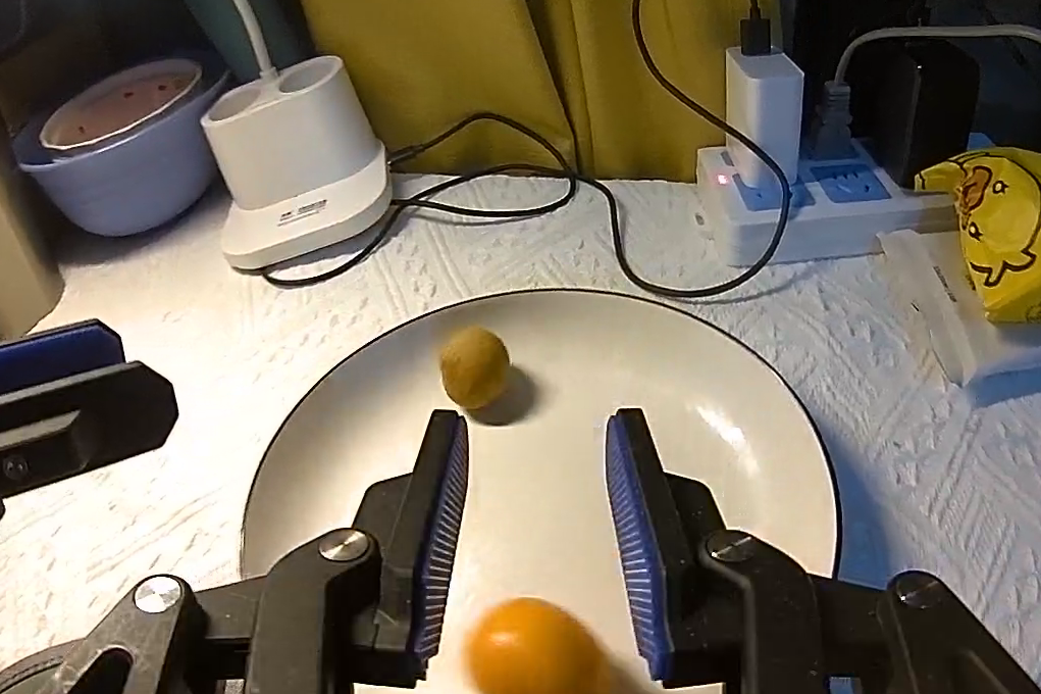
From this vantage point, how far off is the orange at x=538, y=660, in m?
0.127 m or so.
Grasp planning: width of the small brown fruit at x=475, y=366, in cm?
Approximately 2.4 cm.
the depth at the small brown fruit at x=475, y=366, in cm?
Around 21.6 cm.
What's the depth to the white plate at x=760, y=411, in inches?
Somewhere near 7.5 in.
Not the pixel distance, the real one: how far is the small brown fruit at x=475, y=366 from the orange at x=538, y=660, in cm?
Straight line: 10.8 cm.
